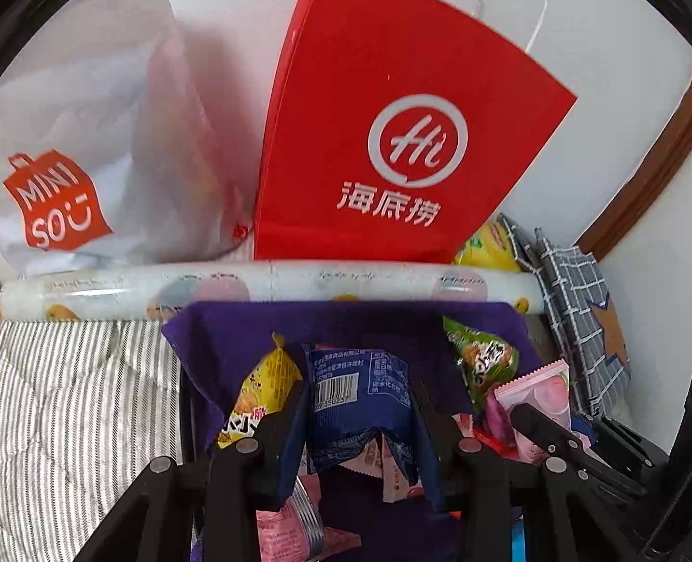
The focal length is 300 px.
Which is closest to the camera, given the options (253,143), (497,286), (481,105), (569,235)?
(481,105)

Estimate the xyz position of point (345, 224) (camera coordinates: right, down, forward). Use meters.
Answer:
(-0.001, -0.051, 0.264)

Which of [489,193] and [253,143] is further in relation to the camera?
[253,143]

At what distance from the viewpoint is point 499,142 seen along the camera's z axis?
0.21 m

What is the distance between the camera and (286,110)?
0.18 m

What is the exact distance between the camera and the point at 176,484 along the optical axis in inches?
2.25

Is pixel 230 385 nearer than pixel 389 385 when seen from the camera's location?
No

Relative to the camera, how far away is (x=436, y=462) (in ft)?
0.22

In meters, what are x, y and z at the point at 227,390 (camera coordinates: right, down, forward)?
(-0.082, 0.073, 0.181)

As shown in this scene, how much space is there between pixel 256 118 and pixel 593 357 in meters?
0.54

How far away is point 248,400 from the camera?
0.15 meters

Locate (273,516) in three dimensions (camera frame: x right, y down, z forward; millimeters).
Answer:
(-35, 107, 102)

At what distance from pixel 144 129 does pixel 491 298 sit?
1.138ft

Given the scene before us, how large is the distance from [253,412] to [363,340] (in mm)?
119

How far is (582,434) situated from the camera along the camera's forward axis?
0.13 m

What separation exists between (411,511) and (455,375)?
5.23 inches

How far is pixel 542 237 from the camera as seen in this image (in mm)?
347

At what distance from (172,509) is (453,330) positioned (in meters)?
0.26

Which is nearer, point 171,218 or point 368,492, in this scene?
point 368,492

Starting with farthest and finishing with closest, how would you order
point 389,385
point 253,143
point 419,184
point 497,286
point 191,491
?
point 497,286 → point 253,143 → point 419,184 → point 389,385 → point 191,491

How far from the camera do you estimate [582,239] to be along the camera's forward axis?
521 mm

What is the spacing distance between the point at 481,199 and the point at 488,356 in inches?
5.84

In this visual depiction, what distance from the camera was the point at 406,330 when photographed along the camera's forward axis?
0.861ft
